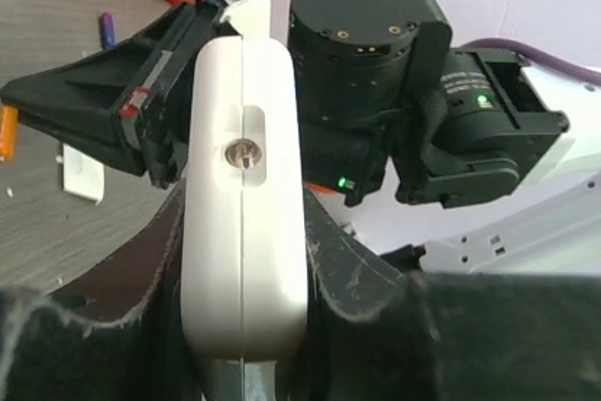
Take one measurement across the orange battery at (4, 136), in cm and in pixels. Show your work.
Physical size: about 3.0 cm
Edge pixels: (0, 161), (10, 108)
Size in pixels = sqrt((10 - 0)^2 + (161 - 108)^2) = 54 px
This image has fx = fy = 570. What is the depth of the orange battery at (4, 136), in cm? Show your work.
Distance from the camera = focal length * physical size / size in pixels = 570 * 3.0 / 54 = 31.7 cm
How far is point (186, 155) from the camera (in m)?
0.327
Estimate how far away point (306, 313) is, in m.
0.080
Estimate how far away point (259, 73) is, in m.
0.097
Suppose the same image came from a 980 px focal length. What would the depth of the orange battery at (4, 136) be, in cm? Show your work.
Distance from the camera = focal length * physical size / size in pixels = 980 * 3.0 / 54 = 54.4 cm
